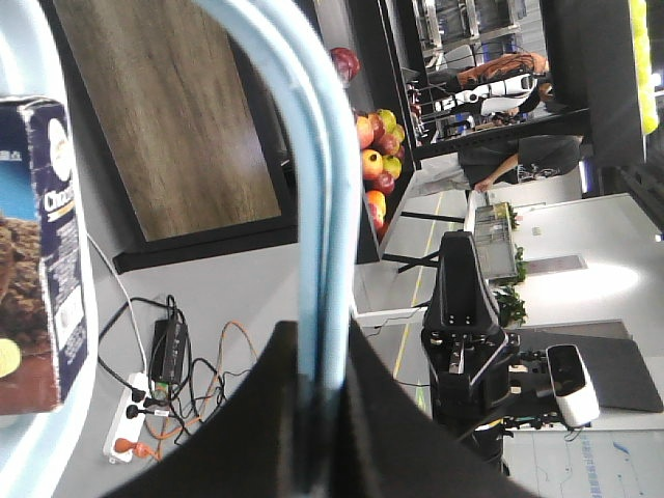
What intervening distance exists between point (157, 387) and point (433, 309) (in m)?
1.21

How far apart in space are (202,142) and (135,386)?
0.68 metres

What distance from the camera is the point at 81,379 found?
221mm

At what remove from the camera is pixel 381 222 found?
3.882 ft

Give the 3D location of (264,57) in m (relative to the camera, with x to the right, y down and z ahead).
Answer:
(-0.009, -0.027, 0.082)

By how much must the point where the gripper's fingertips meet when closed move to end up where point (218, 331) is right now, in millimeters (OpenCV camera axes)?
(-358, 340, 1691)

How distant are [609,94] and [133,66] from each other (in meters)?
1.09

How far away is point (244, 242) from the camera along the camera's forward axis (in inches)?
49.62

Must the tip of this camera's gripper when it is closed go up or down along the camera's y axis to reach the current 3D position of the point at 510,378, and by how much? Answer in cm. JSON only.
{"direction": "down", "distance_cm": 10.0}

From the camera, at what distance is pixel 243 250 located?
4.168 feet

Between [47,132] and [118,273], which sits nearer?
[47,132]

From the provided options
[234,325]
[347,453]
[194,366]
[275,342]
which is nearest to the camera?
[347,453]

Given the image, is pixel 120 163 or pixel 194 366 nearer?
pixel 120 163

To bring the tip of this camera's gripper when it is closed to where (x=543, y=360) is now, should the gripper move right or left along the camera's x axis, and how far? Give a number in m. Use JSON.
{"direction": "right", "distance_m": 0.197}

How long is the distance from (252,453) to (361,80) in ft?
4.89

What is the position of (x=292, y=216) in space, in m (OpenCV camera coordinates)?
(-0.065, -0.025, 1.205)

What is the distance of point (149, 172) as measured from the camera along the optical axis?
1252 millimetres

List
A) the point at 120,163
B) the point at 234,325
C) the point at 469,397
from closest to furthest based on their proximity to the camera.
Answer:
1. the point at 469,397
2. the point at 120,163
3. the point at 234,325

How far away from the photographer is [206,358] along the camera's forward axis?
1.72m

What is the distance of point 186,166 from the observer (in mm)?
1221

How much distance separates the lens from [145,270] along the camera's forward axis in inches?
59.01

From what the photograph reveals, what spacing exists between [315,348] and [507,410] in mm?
398

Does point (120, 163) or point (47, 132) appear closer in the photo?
point (47, 132)

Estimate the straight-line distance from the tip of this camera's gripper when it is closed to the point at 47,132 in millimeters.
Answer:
136

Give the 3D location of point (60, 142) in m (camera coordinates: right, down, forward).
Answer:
(-0.099, -0.032, 0.197)

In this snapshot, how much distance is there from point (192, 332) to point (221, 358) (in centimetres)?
19.5

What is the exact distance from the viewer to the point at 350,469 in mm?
69
